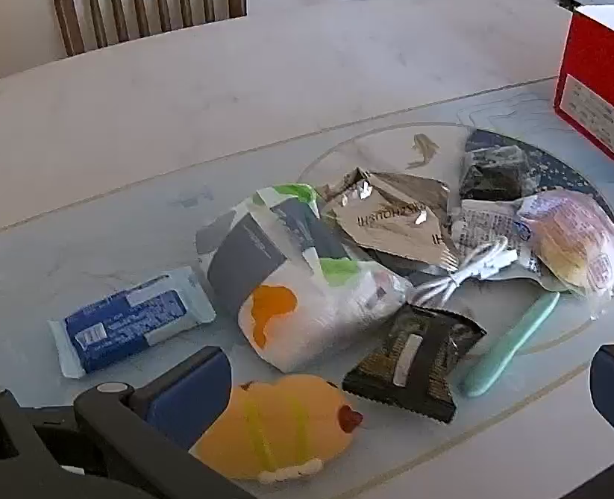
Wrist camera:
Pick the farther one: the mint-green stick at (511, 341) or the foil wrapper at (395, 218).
the foil wrapper
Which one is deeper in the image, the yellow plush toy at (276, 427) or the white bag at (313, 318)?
the white bag
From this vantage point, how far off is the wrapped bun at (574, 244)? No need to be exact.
292mm
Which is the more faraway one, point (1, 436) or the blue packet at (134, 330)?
the blue packet at (134, 330)
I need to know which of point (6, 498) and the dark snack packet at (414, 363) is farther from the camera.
the dark snack packet at (414, 363)
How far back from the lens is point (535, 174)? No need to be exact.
389mm
